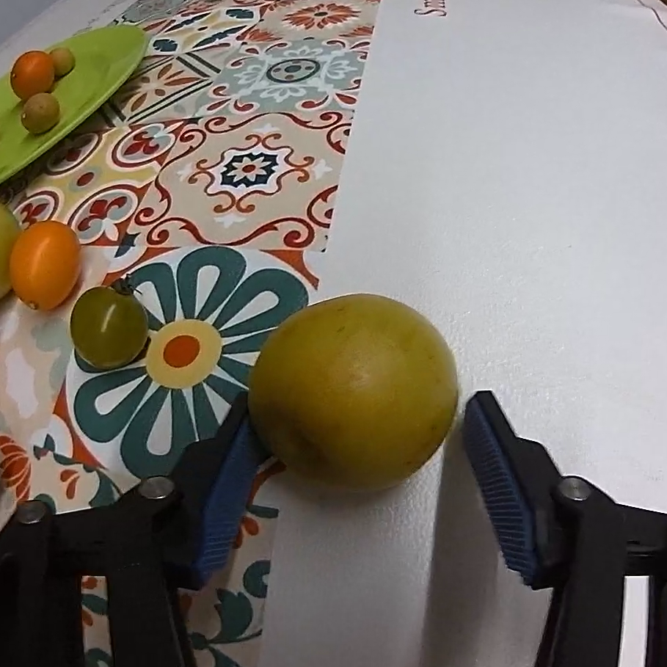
the larger yellow-green fruit seen at <351, 388> physical width (millimeters): 46
the larger yellow-green fruit seen at <351, 388> depth (from camera) (millimeters): 90
